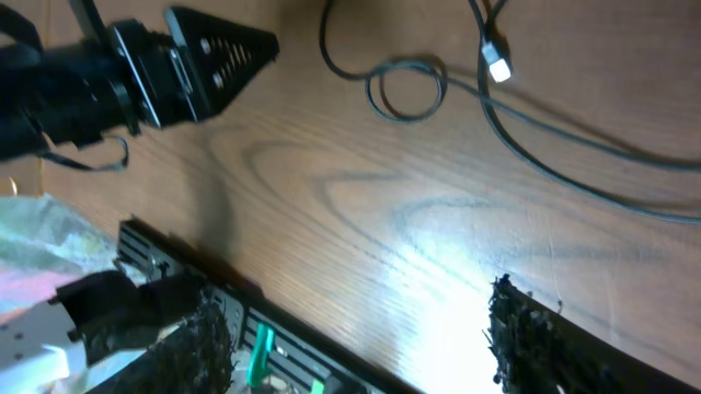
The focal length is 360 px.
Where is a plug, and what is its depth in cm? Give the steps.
Position in the image: (500, 70)
Edge pixels: (485, 40), (505, 80)
Size in pixels = √((505 - 485)² + (80 - 40)²) = 45 px
Actual size ≈ 3.5 cm
Depth = focal length × actual size / size in pixels = 360 × 3.5 / 45 = 28.0 cm
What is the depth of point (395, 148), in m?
0.339
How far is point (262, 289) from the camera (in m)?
0.448
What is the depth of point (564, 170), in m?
0.270
